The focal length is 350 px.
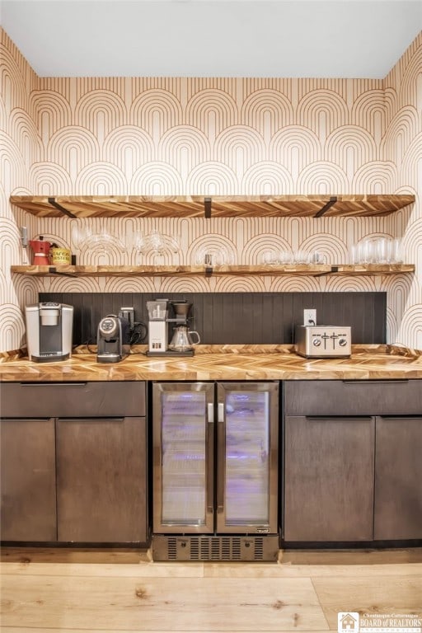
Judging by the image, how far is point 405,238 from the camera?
2.28 metres

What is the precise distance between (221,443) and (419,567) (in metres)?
1.17

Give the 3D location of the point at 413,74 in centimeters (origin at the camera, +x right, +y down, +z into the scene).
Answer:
(124, -148, 217)

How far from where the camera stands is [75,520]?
5.92 ft

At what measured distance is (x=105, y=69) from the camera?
7.83ft

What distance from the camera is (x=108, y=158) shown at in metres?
2.48

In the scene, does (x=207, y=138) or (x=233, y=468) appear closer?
(x=233, y=468)

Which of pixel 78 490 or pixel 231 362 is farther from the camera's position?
pixel 231 362

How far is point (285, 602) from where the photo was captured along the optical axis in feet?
5.13

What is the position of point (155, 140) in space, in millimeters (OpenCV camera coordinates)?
(-389, -1230, 2480)

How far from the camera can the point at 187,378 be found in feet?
5.86

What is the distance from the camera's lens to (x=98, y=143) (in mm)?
2471

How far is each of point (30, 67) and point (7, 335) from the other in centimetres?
179

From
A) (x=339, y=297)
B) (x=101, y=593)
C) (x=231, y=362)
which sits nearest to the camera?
(x=101, y=593)

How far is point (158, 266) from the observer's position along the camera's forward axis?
2.14 metres

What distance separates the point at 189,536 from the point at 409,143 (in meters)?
2.63

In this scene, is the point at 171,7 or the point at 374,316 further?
the point at 374,316

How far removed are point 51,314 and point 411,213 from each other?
227 cm

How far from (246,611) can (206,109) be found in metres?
2.89

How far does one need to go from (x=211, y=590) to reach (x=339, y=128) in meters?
2.87

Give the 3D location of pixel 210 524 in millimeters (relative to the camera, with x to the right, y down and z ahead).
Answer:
(-2, 1073, 1829)

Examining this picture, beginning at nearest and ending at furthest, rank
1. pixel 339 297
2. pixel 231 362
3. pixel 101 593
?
pixel 101 593, pixel 231 362, pixel 339 297

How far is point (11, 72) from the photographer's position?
2.16 meters
